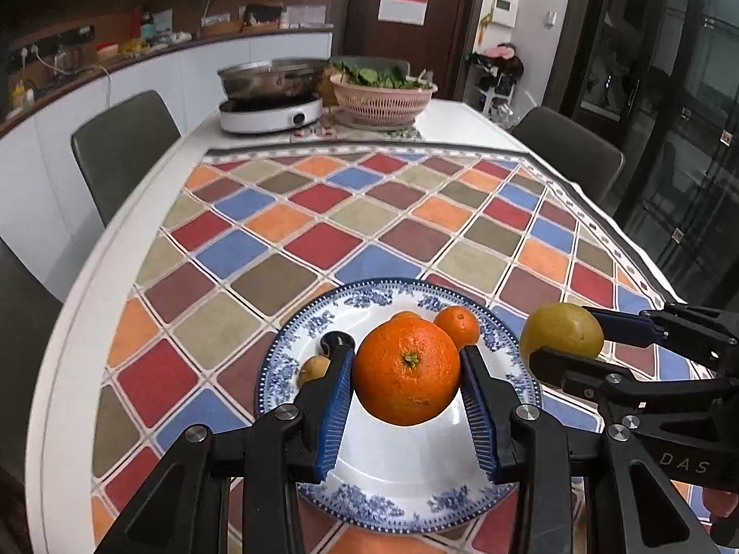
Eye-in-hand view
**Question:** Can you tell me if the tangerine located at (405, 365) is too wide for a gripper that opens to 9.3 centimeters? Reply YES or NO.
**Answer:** NO

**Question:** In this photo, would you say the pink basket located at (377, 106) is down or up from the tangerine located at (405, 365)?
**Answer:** up

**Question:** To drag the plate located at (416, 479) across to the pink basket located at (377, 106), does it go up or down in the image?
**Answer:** up

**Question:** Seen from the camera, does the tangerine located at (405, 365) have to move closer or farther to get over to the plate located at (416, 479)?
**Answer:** farther

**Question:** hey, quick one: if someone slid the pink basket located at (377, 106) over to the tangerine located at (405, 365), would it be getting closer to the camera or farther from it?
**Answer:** closer

